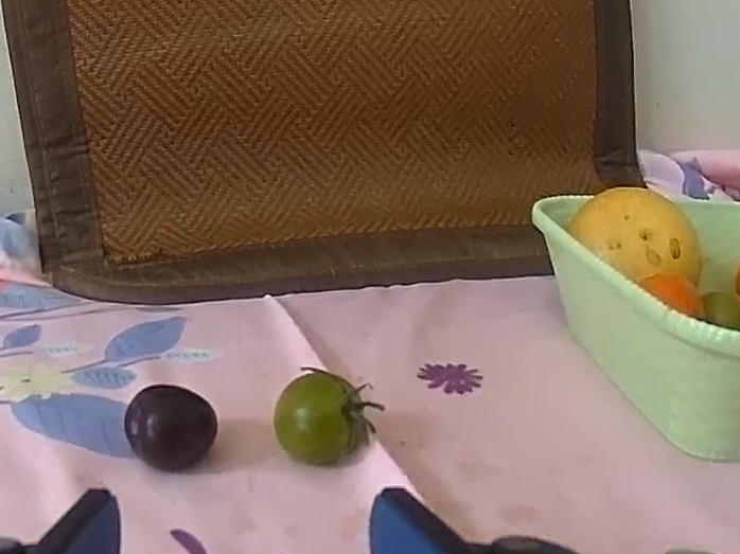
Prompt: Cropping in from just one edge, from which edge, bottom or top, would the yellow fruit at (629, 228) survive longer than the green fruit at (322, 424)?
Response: Bottom

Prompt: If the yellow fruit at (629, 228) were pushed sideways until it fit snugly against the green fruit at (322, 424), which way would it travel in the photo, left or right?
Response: Left

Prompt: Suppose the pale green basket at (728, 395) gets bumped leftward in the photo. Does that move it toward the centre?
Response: Yes

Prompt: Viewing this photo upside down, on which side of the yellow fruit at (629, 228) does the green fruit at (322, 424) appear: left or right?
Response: Right

